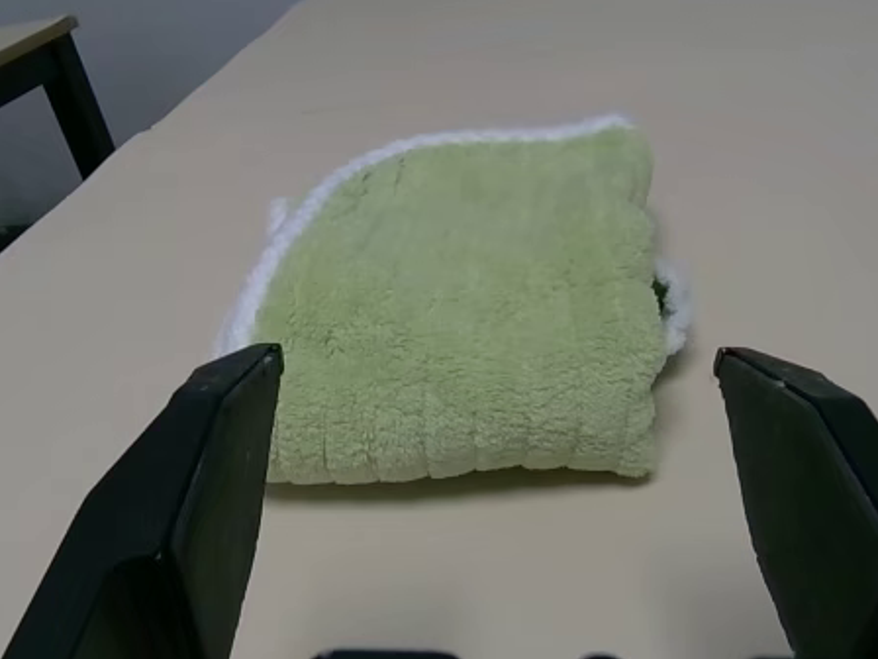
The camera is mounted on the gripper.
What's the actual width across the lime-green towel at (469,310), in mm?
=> about 132 mm
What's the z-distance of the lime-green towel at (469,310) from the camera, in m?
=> about 0.205 m
